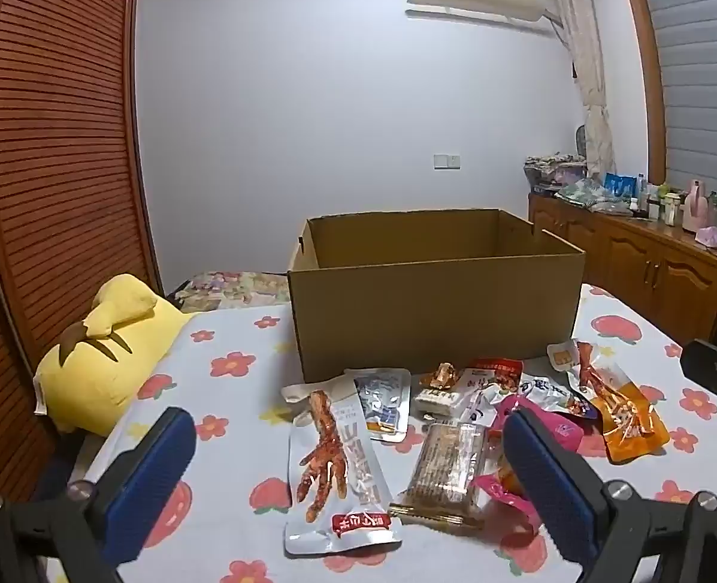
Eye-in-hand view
camera depth of point (269, 411)	329 mm
point (41, 263) distance to camera	613 mm
farther from viewpoint point (36, 358) vs point (102, 117)	Point (102, 117)
camera depth of point (281, 37)	1764 mm
viewer distance to point (184, 260)	2203 mm
lens-to-point (178, 174) distance	1999 mm
spatial distance point (36, 358) to point (184, 260)	1722 mm
